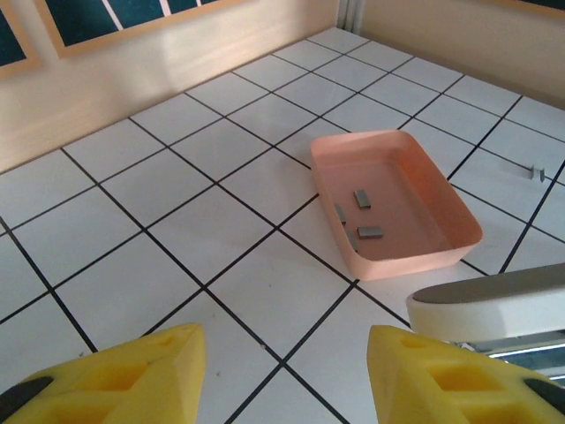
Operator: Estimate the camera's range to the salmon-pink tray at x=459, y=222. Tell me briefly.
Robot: Depth: 350 millimeters.
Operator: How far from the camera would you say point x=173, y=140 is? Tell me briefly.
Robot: 474 millimeters or so.
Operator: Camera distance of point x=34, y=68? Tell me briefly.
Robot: Approximately 396 millimeters.
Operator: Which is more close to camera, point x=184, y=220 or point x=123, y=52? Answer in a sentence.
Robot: Point x=184, y=220 sits closer.
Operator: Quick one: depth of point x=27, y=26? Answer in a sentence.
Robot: It's about 372 millimeters away.
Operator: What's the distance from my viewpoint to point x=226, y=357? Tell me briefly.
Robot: Around 285 millimeters.
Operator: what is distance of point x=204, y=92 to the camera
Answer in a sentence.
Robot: It's 559 millimeters away.
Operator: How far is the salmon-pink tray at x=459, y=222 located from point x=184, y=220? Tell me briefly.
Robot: ~286 millimeters
